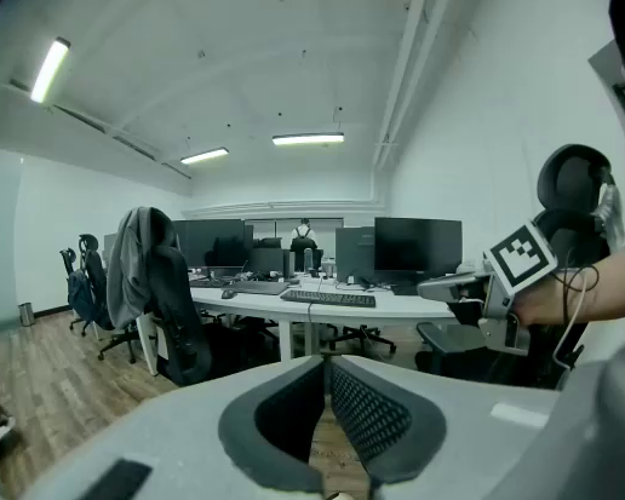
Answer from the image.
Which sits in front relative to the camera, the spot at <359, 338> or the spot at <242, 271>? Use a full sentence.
Between the spot at <359, 338> and the spot at <242, 271>, the one that comes first in depth is the spot at <242, 271>.
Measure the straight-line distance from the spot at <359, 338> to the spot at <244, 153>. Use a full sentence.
The estimated distance from the spot at <244, 153> to the spot at <359, 338> is 4.46 metres.
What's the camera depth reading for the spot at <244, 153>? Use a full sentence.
The spot at <244, 153> appears at a camera distance of 4.00 metres.
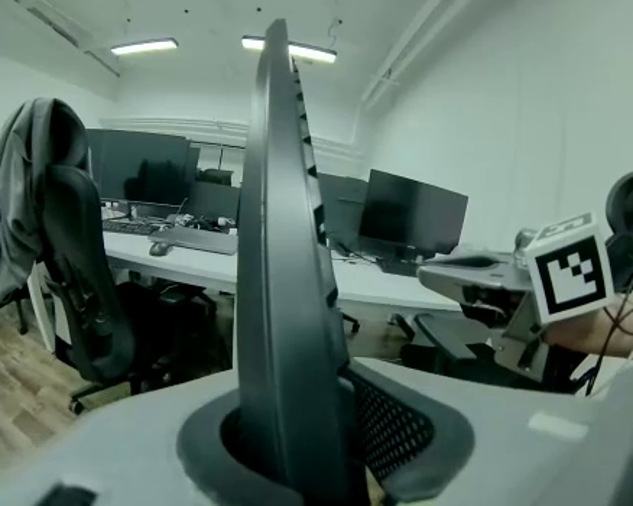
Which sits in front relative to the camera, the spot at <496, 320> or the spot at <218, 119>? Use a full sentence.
Between the spot at <496, 320> and the spot at <218, 119>, the one that comes first in depth is the spot at <496, 320>.
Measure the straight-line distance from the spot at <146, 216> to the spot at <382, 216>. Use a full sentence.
The estimated distance from the spot at <382, 216> to the spot at <146, 216> is 1.33 metres.
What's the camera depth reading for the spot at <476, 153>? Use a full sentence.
The spot at <476, 153> appears at a camera distance of 1.29 metres.
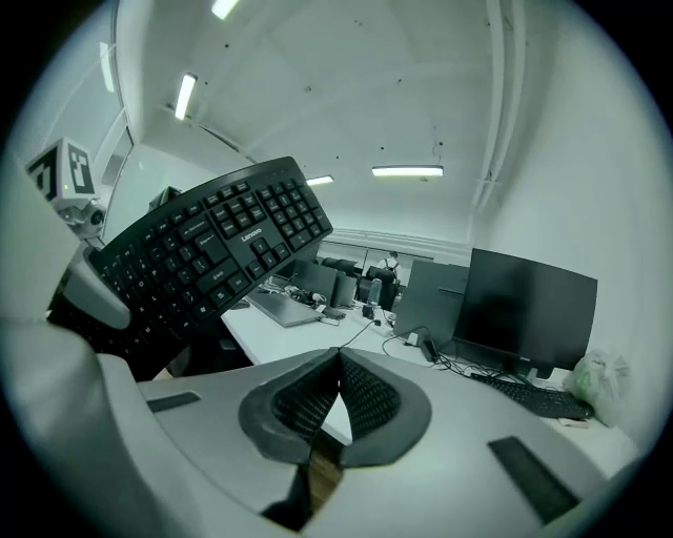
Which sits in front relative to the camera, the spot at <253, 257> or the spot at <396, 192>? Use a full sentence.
Between the spot at <253, 257> and the spot at <396, 192>, the one that comes first in depth is the spot at <253, 257>.
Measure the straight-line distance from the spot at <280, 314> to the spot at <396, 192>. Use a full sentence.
The estimated distance from the spot at <396, 192> to the spot at <280, 314> is 3.81 metres.
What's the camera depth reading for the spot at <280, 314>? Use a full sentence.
The spot at <280, 314> appears at a camera distance of 0.62 metres.
